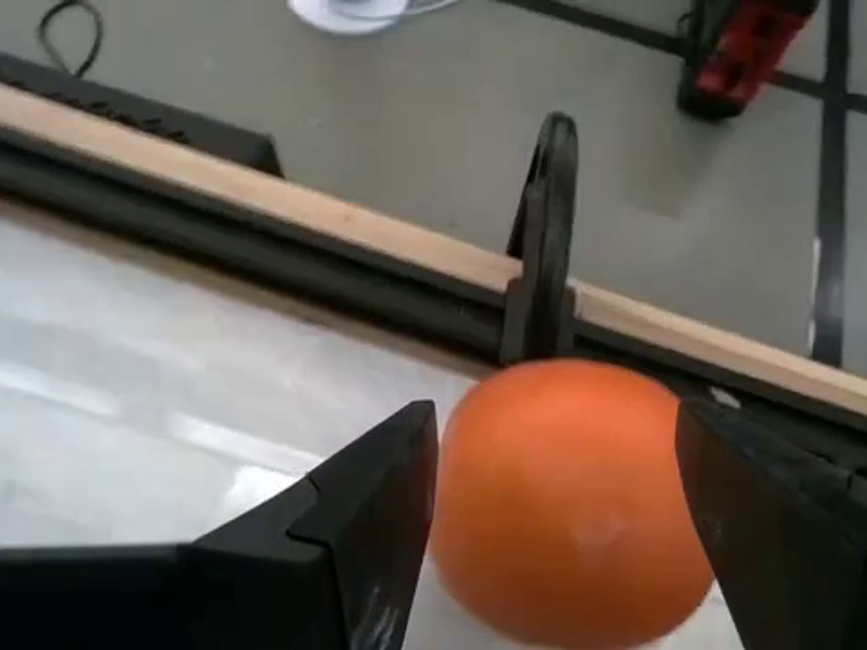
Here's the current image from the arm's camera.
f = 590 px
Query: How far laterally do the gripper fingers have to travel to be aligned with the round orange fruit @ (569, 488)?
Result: Roughly 4 mm right for the round orange fruit @ (569, 488).
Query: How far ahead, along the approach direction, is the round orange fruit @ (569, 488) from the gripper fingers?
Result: Approx. 15 mm.
